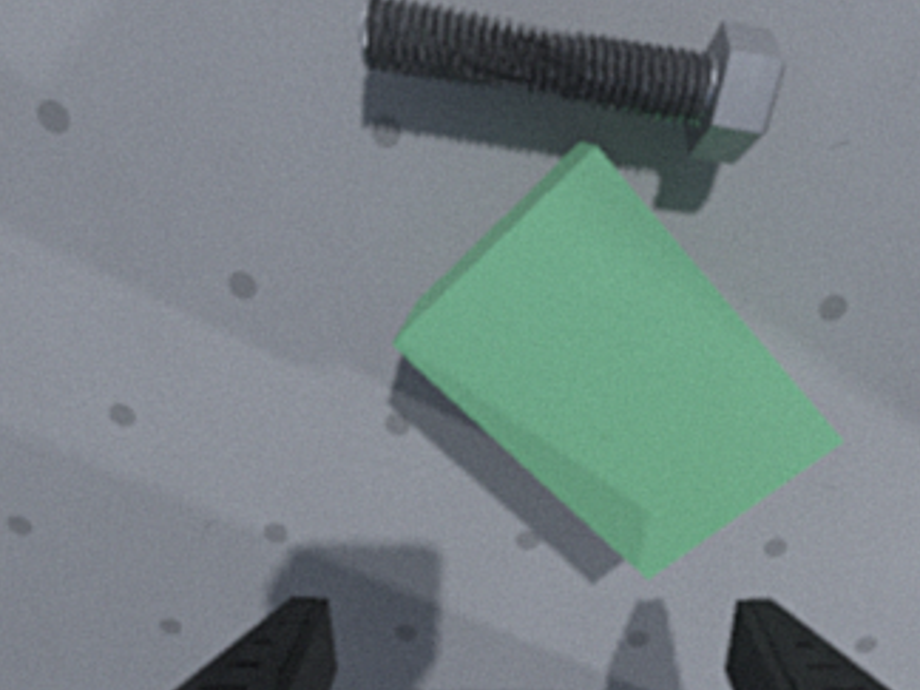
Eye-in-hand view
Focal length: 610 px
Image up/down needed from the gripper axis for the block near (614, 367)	Up
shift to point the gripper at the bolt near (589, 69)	Right by 0.01 metres, up by 0.10 metres
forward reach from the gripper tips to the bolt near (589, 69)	0.02 metres
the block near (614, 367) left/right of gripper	Right
